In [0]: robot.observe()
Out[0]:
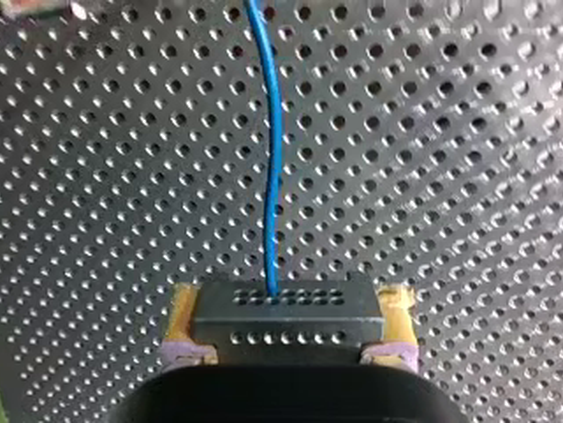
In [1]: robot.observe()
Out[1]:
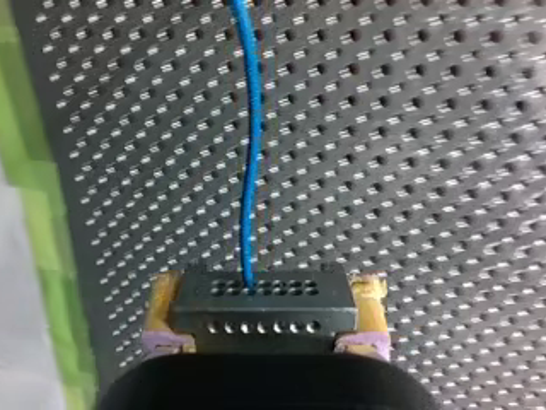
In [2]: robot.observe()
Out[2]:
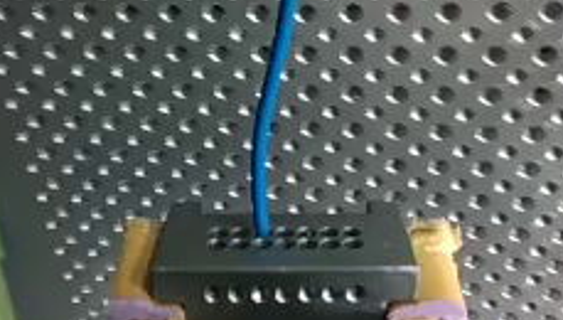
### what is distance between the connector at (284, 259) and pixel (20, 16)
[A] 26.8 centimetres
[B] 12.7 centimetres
A

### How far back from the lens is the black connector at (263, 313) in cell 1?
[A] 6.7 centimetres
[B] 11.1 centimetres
B

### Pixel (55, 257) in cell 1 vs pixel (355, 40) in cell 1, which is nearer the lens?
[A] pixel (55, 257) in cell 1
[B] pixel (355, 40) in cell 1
B

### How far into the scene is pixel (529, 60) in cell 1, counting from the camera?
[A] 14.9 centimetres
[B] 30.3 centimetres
B

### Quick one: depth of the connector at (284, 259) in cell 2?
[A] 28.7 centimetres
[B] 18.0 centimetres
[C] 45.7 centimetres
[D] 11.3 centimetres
D

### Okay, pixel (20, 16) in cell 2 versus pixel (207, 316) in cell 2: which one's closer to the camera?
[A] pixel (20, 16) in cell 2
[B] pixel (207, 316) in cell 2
B

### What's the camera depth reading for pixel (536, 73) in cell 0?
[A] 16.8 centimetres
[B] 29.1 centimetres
B

